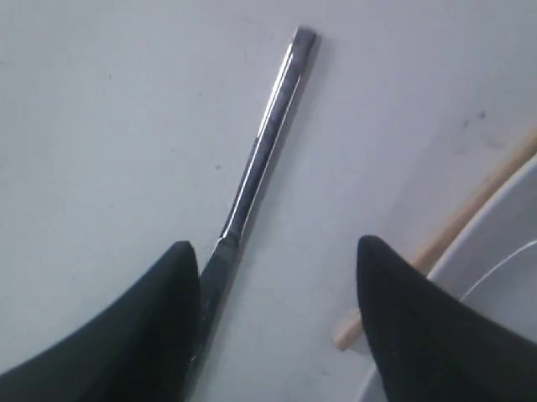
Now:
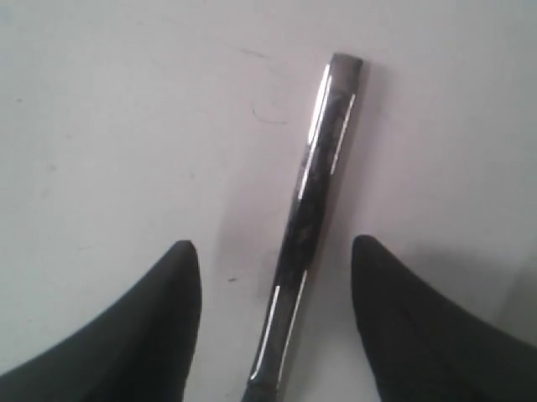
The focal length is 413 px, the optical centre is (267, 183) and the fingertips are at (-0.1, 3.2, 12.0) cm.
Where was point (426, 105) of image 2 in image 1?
[355, 74]
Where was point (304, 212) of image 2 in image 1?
[262, 145]
